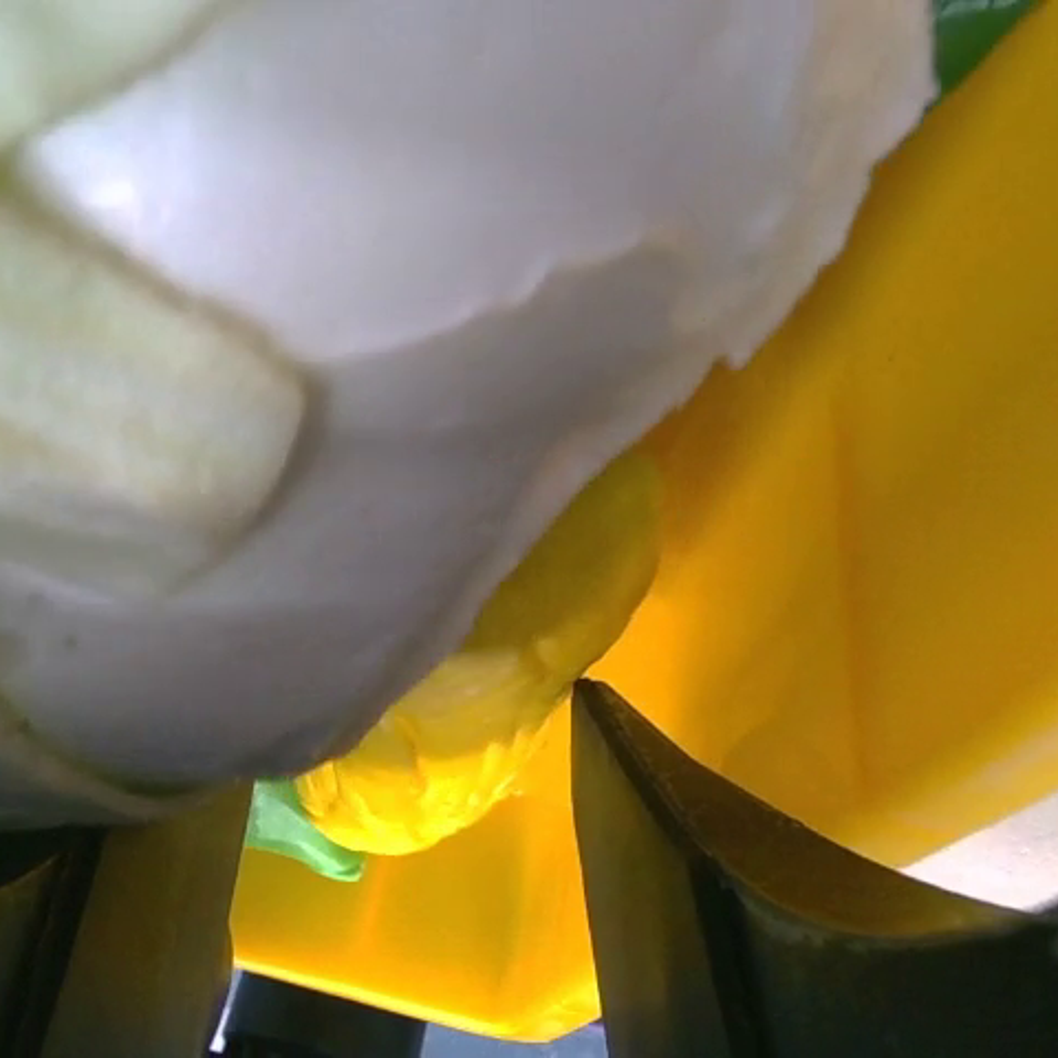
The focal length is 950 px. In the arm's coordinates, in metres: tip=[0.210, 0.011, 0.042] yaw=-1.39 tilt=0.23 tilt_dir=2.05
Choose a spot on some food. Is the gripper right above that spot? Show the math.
Food: pixel (100, 336)
Where the gripper would land: (412, 690)
Error right in the image ≈ -0.009 m
Error up in the image ≈ 0.095 m
Image right, in the arm's axes = (cos(yaw), sin(yaw)) = (cos(-1.39), sin(-1.39)) = (0.180, -0.984)
Image up, in the arm's axes = (-sin(yaw), cos(yaw)) = (0.984, 0.180)
Move = error right × image right + error up × image up = -0.009 × (0.180, -0.984) + 0.095 × (0.984, 0.180) = (0.092, 0.026) m
Goal = tip + move = (0.210, 0.011) + (0.092, 0.026) = (0.302, 0.037) m
Distance to move = √(0.092² + 0.026²) = 0.096 m
Lined up (within 0.02 m)? 0.096 ≥ 0.02, so no
